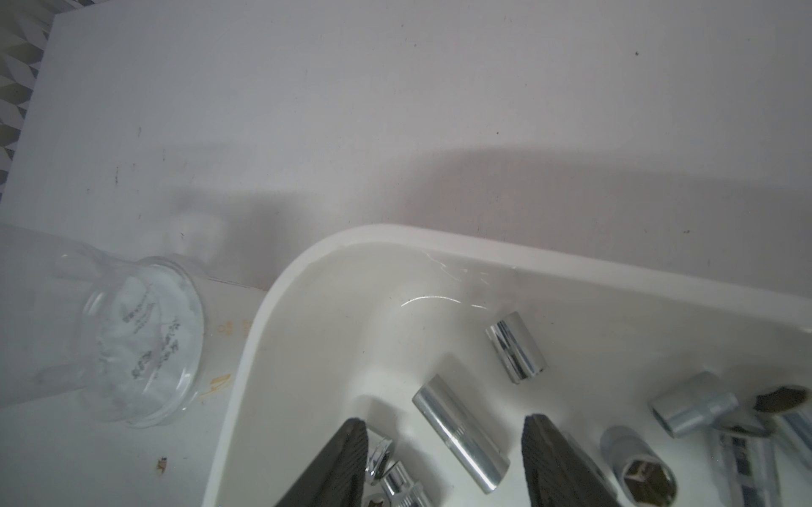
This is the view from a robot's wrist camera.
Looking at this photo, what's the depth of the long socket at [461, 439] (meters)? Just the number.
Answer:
0.122
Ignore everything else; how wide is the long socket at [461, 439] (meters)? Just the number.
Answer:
0.016
